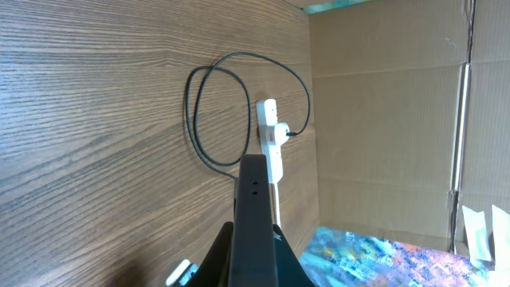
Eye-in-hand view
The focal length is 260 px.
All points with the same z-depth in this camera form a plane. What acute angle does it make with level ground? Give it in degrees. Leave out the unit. 59
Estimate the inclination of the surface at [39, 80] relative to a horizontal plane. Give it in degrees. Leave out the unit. 0
